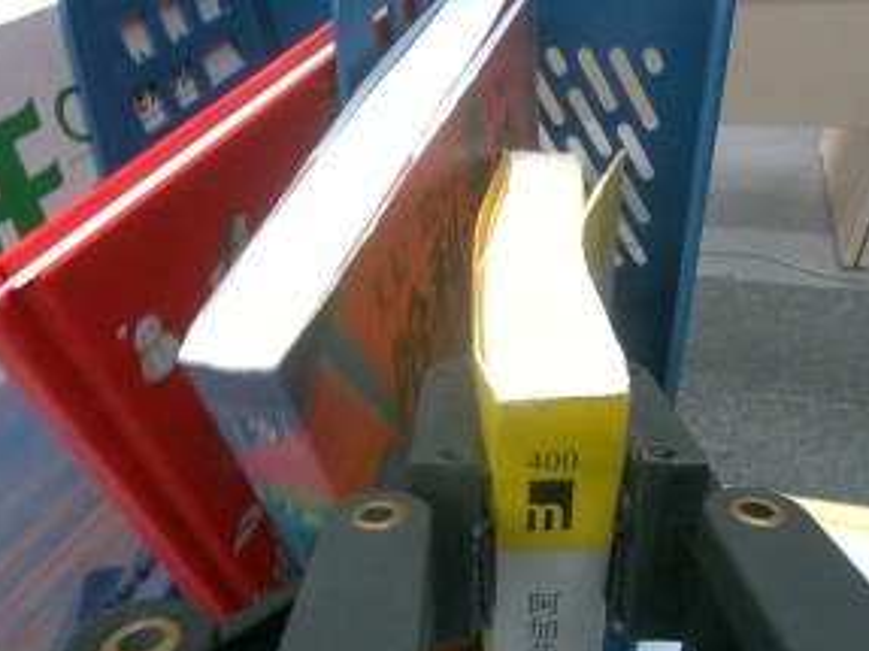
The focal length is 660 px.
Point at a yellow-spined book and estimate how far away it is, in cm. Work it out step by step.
Pixel: (549, 355)
Edge pixels: (485, 440), (624, 435)
Apparent size = sqrt((624 - 485)**2 + (440 - 435)**2) = 139 px
Real size ~ 1.7 cm
Depth = focal length * real size / apparent size = 660 * 1.7 / 139 = 8.1 cm
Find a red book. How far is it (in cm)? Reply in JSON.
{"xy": [83, 304], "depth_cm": 10.7}
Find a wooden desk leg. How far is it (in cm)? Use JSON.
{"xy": [867, 155], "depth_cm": 136.6}
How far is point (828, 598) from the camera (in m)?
0.059
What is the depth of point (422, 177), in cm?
12.9
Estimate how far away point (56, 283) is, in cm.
10.1
